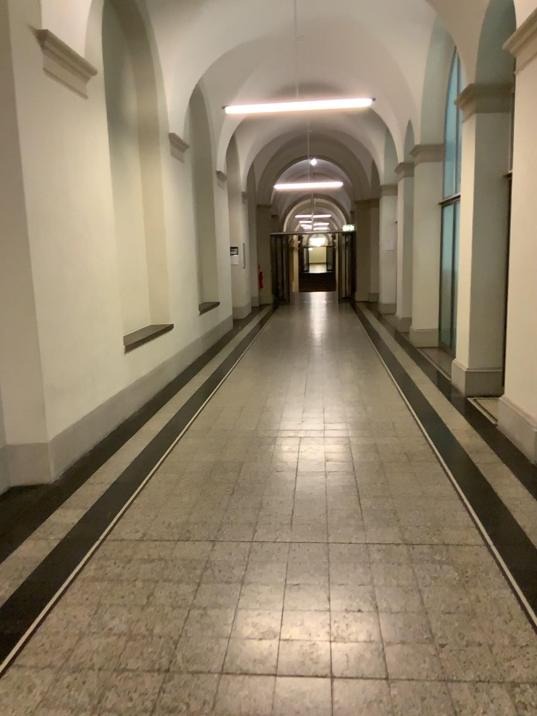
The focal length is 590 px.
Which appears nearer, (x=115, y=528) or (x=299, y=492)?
(x=115, y=528)

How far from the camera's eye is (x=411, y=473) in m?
4.03

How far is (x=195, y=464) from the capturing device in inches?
170

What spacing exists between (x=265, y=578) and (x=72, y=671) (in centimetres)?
93

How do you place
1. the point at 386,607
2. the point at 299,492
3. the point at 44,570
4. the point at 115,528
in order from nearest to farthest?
the point at 386,607 < the point at 44,570 < the point at 115,528 < the point at 299,492

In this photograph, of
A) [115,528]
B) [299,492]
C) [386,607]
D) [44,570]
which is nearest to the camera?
[386,607]

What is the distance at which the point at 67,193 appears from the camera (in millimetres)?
4445

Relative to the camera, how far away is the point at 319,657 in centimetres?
223

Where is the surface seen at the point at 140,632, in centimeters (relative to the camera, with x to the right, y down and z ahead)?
(-52, 115, 240)

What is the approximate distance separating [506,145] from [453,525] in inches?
122

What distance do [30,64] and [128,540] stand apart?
313 centimetres

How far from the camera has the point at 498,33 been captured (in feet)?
14.6

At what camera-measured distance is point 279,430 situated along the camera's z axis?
499 centimetres

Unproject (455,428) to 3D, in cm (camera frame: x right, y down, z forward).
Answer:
(157, 65, 492)

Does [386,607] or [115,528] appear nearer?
[386,607]

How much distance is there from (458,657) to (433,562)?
27.1 inches

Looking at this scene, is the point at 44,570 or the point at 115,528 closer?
the point at 44,570

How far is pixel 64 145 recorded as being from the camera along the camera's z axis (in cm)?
442

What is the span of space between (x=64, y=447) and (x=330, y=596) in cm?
252

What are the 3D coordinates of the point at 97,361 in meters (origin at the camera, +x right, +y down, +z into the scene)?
(-1.39, 0.09, 4.85)

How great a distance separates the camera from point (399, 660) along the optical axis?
2.20m

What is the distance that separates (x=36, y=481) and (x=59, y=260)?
1592mm

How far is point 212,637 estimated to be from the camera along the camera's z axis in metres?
2.35
